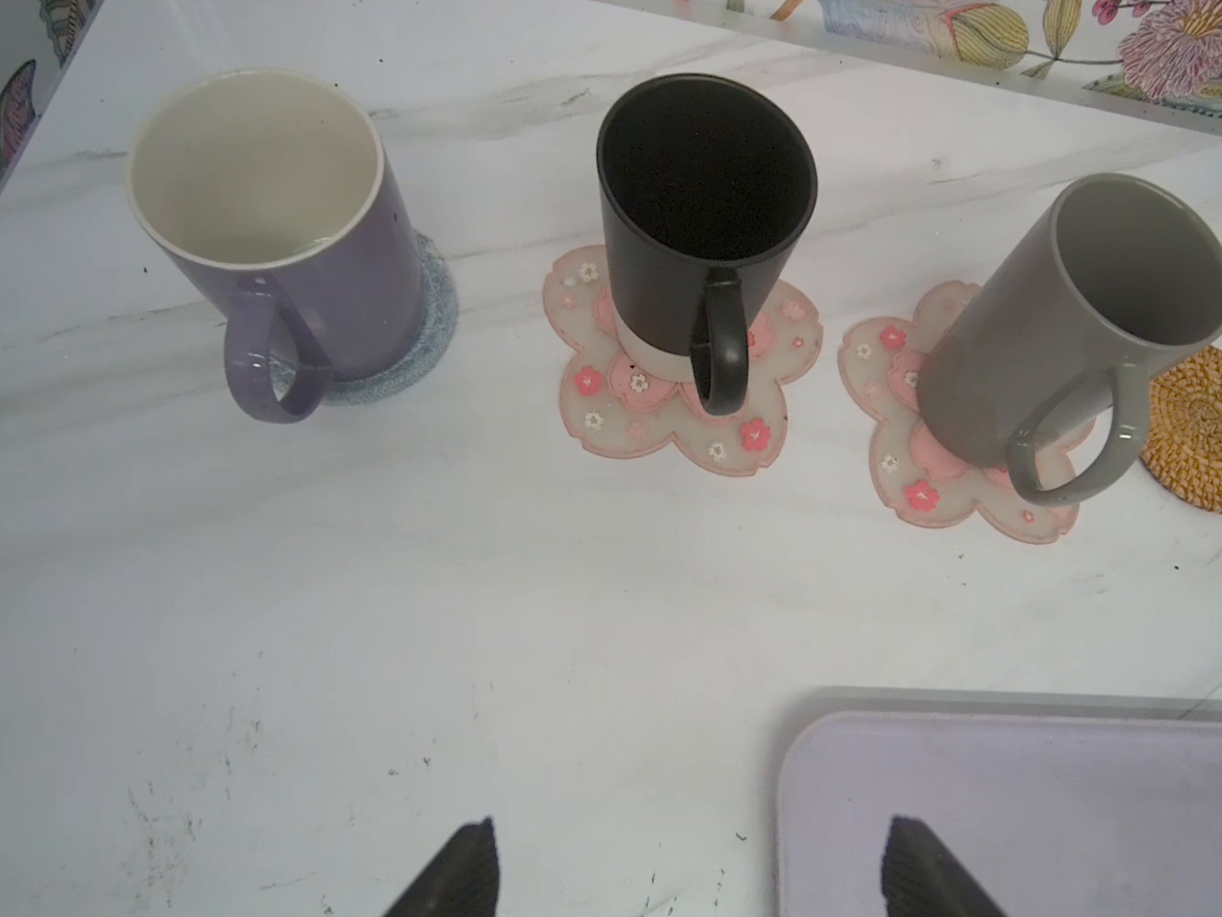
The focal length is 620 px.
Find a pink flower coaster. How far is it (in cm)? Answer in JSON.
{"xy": [626, 411], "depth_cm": 31.7}
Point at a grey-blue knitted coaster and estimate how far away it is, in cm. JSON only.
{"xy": [401, 376], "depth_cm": 30.4}
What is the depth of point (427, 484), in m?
0.290
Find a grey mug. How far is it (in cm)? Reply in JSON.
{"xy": [1066, 365], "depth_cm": 25.4}
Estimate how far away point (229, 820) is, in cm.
24.0
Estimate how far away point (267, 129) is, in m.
0.250
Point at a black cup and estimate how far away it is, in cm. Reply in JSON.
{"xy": [706, 159], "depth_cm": 27.8}
